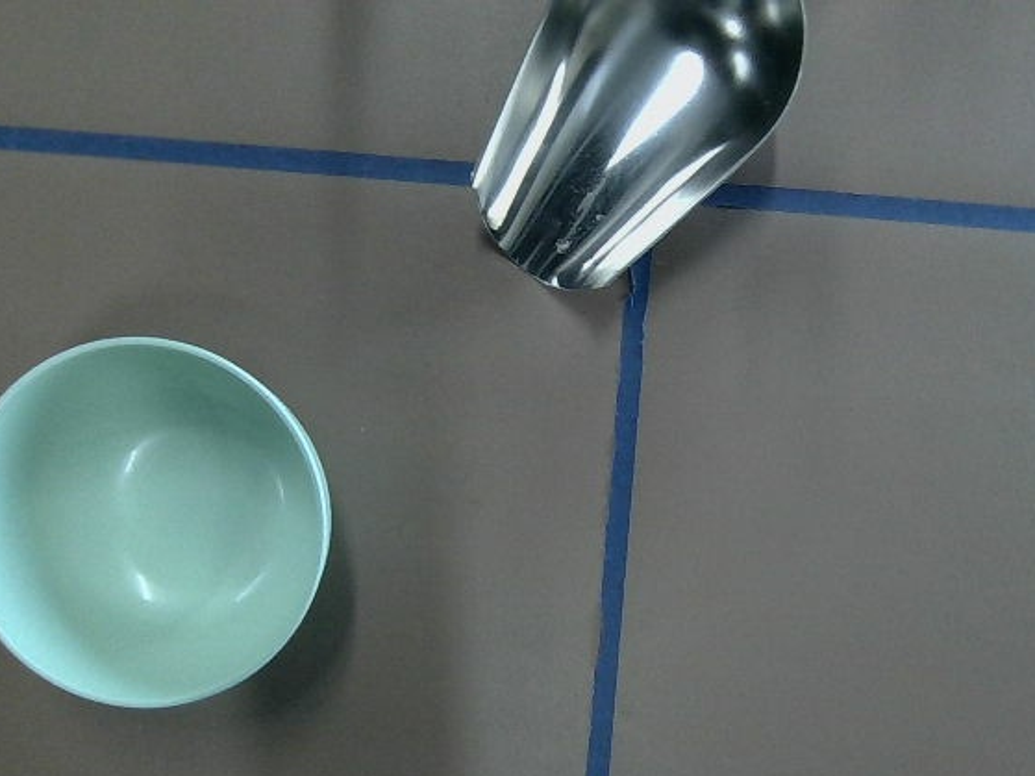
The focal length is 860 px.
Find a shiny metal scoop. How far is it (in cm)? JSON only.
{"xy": [639, 130], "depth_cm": 34.1}
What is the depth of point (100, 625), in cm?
35.6
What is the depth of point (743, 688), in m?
0.380
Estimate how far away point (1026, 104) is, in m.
0.366
